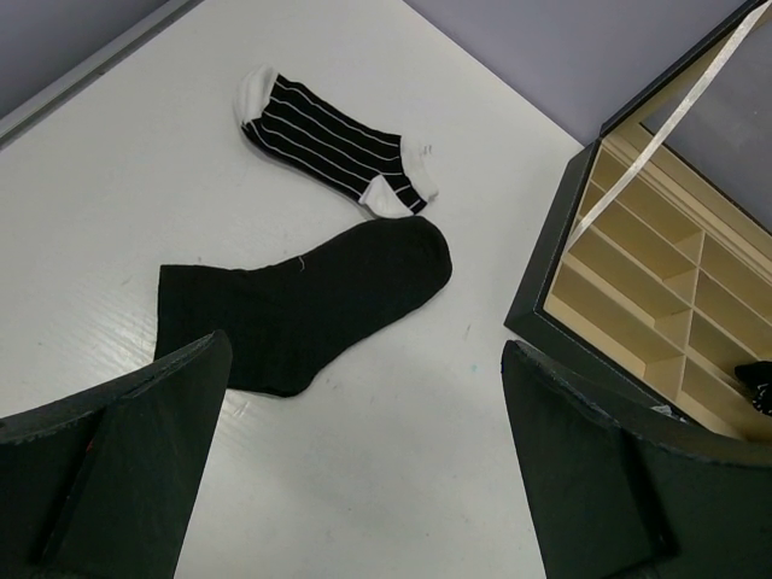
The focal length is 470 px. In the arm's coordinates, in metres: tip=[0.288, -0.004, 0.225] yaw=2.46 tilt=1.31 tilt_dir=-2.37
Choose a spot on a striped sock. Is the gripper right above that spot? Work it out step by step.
Striped sock: at (370, 165)
Going straight down, the gripper lands at: (252, 425)
Error right in the image ≈ 0.076 m
Error up in the image ≈ 0.234 m
Image right, in the arm's axes = (cos(yaw), sin(yaw)) = (cos(2.46), sin(2.46)) = (-0.777, 0.630)
Image up, in the arm's axes = (-sin(yaw), cos(yaw)) = (-0.630, -0.777)
Move = error right · image right + error up · image up = 0.076 · (-0.777, 0.630) + 0.234 · (-0.630, -0.777) = (-0.206, -0.134) m
Target = tip + move = (0.288, -0.004) + (-0.206, -0.134) = (0.082, -0.138) m
Distance to move = √((-0.206)² + (-0.134)²) = 0.246 m
Lined up (within 0.02 m)? 0.246 ≥ 0.02, so no
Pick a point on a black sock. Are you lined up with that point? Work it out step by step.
Black sock: at (291, 316)
Going straight down, the gripper lands at: (252, 425)
Error right in the image ≈ 0.018 m
Error up in the image ≈ 0.081 m
Image right, in the arm's axes = (cos(yaw), sin(yaw)) = (cos(2.46), sin(2.46)) = (-0.777, 0.630)
Image up, in the arm's axes = (-sin(yaw), cos(yaw)) = (-0.630, -0.777)
Move = error right · image right + error up · image up = 0.018 · (-0.777, 0.630) + 0.081 · (-0.630, -0.777) = (-0.065, -0.052) m
Target = tip + move = (0.288, -0.004) + (-0.065, -0.052) = (0.223, -0.056) m
Distance to move = √((-0.065)² + (-0.052)²) = 0.083 m
Lined up (within 0.02 m)? 0.083 ≥ 0.02, so no
